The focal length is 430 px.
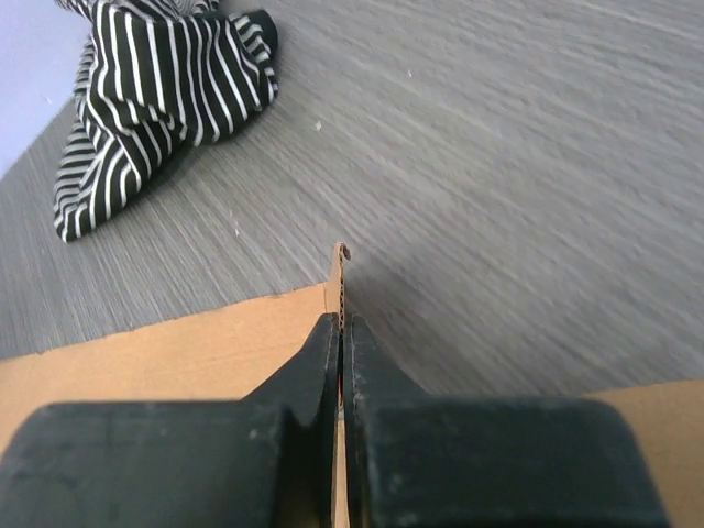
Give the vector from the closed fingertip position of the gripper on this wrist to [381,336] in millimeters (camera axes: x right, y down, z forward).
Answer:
(16, 9, 25)

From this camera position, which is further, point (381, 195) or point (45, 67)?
point (45, 67)

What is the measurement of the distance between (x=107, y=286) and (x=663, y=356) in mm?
283

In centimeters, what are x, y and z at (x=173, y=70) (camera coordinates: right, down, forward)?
(-8.5, -9.7, 21.0)

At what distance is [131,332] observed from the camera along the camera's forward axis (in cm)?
24.2

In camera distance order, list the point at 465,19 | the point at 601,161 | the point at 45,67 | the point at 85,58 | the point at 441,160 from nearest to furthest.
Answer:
the point at 601,161
the point at 441,160
the point at 465,19
the point at 85,58
the point at 45,67

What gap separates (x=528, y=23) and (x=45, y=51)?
435 millimetres

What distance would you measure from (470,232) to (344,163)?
76 mm

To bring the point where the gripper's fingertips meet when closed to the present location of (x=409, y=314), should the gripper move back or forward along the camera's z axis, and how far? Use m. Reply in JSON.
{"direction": "forward", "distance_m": 0.023}

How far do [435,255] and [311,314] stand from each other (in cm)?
5.9

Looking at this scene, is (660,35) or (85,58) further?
(85,58)

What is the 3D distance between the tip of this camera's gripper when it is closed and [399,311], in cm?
3.5

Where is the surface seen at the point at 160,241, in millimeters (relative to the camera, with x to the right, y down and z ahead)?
(-112, -17, 259)

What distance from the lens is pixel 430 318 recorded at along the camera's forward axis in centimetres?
16.8

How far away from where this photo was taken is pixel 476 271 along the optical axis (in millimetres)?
166

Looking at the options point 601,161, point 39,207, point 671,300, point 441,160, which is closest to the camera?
point 671,300

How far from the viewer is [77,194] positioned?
0.934 feet

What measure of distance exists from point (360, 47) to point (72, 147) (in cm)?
21.5

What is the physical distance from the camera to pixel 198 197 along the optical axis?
10.13 inches

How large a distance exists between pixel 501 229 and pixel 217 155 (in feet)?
0.582

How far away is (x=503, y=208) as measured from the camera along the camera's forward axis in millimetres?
170

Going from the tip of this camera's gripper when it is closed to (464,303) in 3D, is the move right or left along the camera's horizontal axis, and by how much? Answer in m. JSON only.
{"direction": "right", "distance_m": 0.047}

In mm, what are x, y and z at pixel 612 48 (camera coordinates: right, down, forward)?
(108, -89, 173)

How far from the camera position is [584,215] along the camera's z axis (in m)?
0.155

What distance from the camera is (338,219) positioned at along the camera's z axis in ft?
0.673

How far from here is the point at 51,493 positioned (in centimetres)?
3.0
